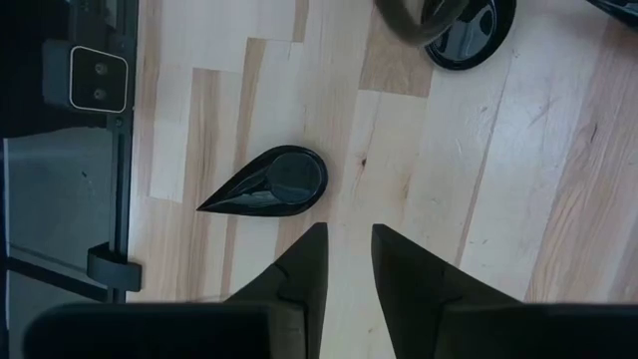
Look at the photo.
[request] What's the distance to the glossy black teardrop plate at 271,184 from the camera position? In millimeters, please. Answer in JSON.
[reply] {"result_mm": 234}
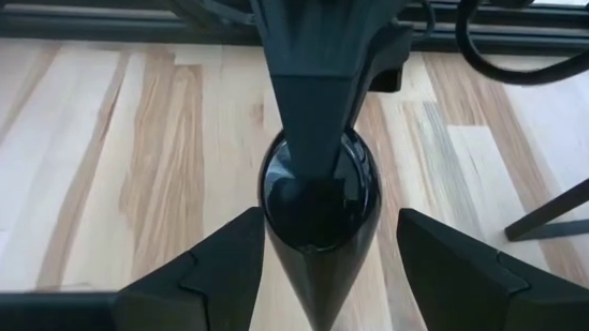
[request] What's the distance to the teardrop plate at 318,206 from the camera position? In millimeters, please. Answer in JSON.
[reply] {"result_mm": 104}
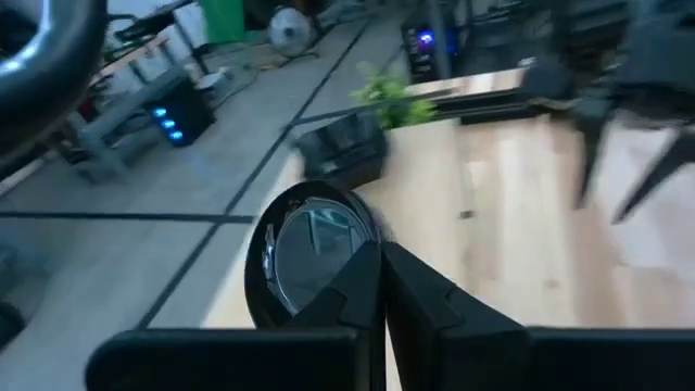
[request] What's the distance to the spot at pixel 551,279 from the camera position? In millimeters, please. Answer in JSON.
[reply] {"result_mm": 367}
